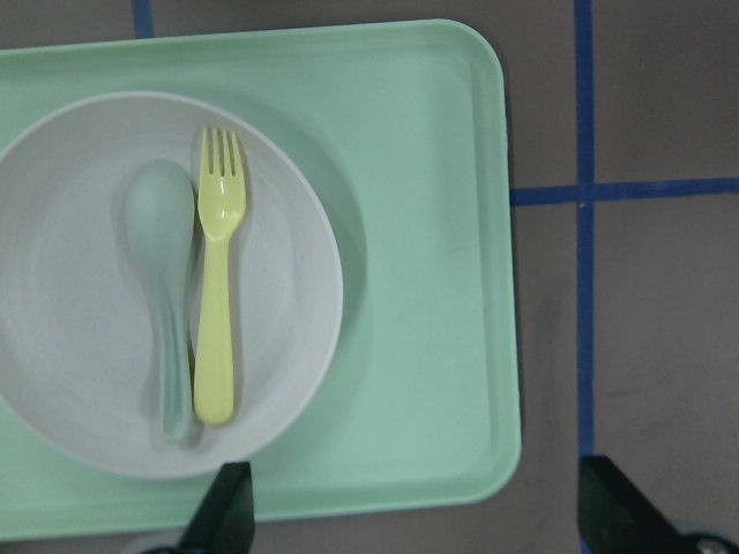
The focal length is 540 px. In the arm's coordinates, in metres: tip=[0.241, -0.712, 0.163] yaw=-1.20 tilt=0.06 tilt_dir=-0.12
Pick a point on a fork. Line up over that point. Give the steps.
Fork: at (222, 195)
Going straight down, the gripper lands at: (387, 364)
Offset right in the image: about -0.087 m
Offset up in the image: about 0.097 m
Image right, in the arm's axes = (cos(yaw), sin(yaw)) = (cos(-1.20), sin(-1.20)) = (0.362, -0.932)
Image up, in the arm's axes = (-sin(yaw), cos(yaw)) = (0.932, 0.362)
Move = offset right * image right + offset up * image up = -0.087 * (0.362, -0.932) + 0.097 * (0.932, 0.362) = (0.059, 0.116) m
New position = tip + move = (0.241, -0.712) + (0.059, 0.116) = (0.300, -0.596) m
Length of the move = sqrt(0.059^2 + 0.116^2) = 0.130 m
Lined up before moving (within 0.02 m)? 0.130 >= 0.02, so no
